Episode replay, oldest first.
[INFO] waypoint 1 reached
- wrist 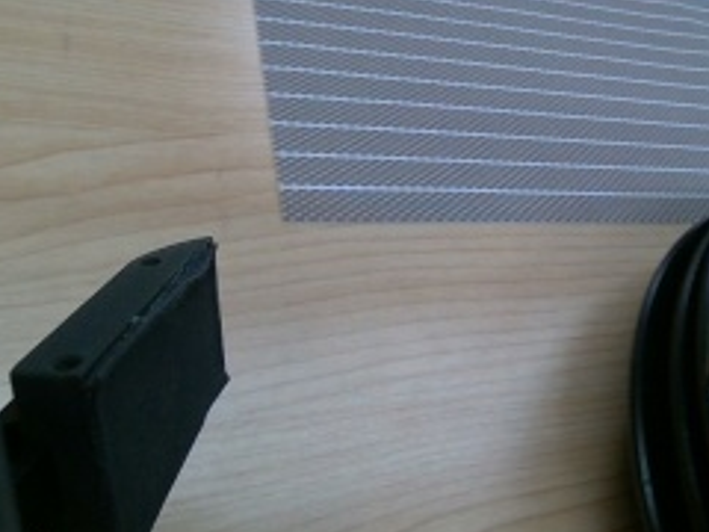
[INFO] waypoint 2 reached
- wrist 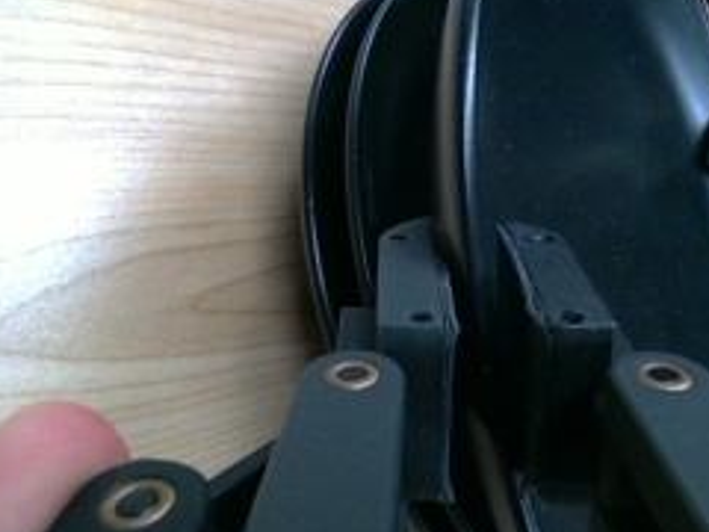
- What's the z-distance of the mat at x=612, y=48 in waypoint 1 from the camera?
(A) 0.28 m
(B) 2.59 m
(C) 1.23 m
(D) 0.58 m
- A
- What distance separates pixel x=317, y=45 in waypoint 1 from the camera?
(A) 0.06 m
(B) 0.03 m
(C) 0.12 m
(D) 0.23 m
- D
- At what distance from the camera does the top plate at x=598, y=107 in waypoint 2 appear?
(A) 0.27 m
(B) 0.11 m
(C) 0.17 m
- C
